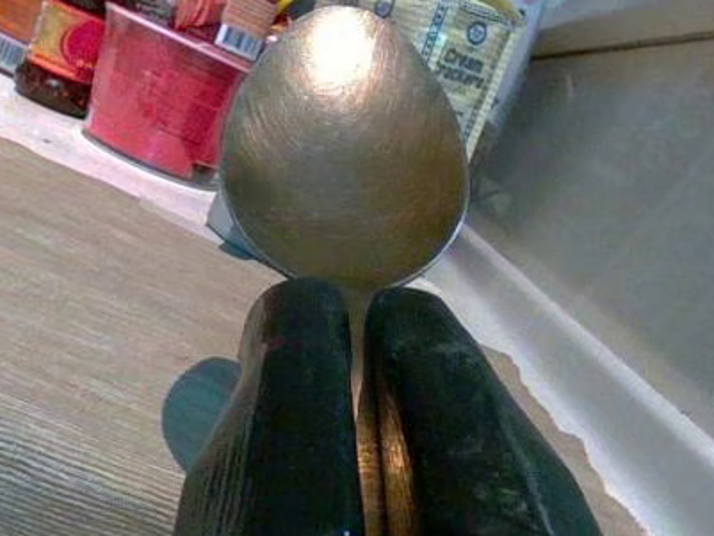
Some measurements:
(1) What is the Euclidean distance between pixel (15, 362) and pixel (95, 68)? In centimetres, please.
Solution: About 39.2 centimeters.
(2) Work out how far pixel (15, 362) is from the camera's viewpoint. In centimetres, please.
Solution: Maybe 16.2 centimeters.
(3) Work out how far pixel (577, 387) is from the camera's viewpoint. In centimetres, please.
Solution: Somewhere near 34.4 centimeters.
